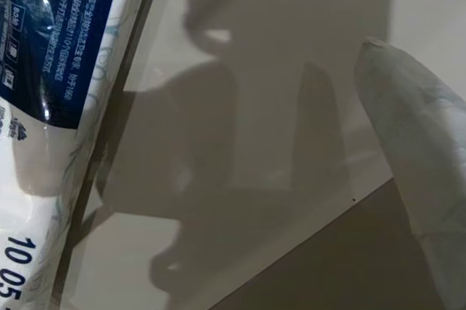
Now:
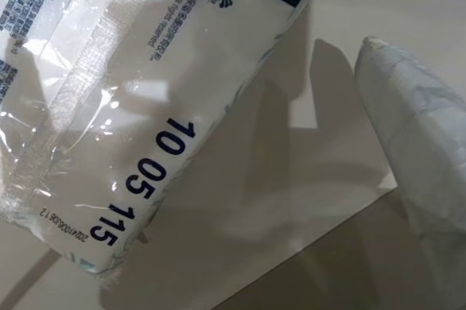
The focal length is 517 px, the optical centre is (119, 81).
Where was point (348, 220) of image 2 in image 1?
[258, 279]
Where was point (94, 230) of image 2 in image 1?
out of view
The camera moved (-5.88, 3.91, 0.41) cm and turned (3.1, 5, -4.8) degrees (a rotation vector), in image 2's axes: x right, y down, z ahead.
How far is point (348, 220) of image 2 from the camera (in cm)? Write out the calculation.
Same point in image 1: (258, 279)
Lens distortion: small
Corrected for the turn = (258, 279) rotated by (-3.1, -5, 4.8) degrees = (195, 317)
Disparity in x = 195 - 348 = -153 px
Pixels from centre = 195 - 119 = 76 px
Depth = (focal length * move right - pixels from centre * move ahead) / disparity = (517 * (-5.88) - 76 * 0.41) / (-153) = (-3039.96 - 31.16) / (-153) = -3071.12 / (-153) = 20.1 cm
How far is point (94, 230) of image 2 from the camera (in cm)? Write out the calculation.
Same point in image 1: out of view, so can't triangulate
Depth by eye: about 15.9 cm
